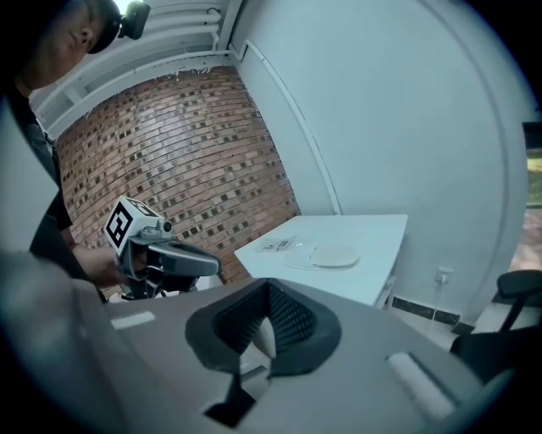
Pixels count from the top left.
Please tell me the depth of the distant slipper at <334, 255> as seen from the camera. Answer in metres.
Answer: 0.407 m
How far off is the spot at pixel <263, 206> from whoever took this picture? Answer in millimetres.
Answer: 1038 mm
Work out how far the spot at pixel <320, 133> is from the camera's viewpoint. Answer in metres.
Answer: 0.671 m
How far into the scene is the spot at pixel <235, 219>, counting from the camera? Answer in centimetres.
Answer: 94.2 cm
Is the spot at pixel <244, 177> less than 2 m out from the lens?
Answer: Yes
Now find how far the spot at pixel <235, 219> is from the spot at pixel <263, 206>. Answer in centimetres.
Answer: 24.9 cm
